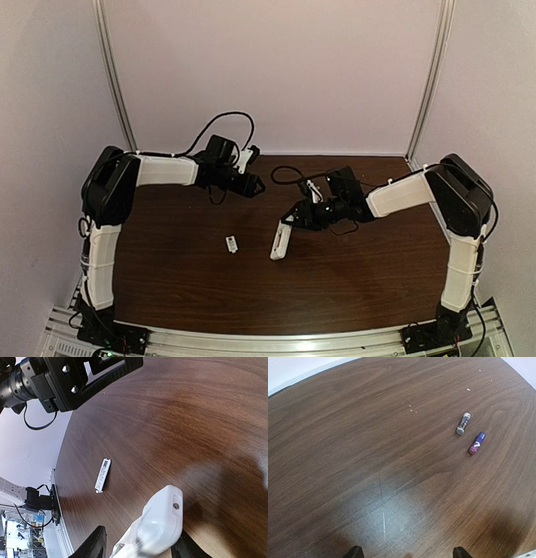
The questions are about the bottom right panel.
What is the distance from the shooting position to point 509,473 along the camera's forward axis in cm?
22.0

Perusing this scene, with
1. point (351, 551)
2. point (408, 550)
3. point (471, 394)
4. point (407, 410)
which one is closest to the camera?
point (351, 551)

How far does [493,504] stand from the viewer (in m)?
0.19

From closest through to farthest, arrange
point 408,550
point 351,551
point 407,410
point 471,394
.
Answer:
point 351,551 → point 408,550 → point 407,410 → point 471,394

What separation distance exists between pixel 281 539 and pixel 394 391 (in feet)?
0.77

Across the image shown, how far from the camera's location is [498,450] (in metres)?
0.23

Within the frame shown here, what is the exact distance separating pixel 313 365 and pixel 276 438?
0.17 meters

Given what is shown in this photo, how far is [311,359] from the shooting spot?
0.24 meters

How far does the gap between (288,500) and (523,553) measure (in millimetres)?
296

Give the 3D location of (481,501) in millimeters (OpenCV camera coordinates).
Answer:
(96, 53, 190)

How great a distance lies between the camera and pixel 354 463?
17.8 centimetres

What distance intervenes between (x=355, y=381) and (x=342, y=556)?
0.23 m

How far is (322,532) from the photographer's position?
0.459 ft

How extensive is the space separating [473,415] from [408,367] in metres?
0.14

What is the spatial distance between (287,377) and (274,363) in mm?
41

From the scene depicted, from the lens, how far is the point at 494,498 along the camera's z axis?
0.642 ft

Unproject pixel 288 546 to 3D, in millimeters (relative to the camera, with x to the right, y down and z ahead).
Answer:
(-111, 84, 125)

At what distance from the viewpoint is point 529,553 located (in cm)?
12.7

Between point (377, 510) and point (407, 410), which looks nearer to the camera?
point (377, 510)

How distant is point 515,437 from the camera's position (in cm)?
26.0

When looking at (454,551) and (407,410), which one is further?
(407,410)

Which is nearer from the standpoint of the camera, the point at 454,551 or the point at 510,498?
the point at 454,551

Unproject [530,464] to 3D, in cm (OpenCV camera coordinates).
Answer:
(22.5, 0.9, 24.2)
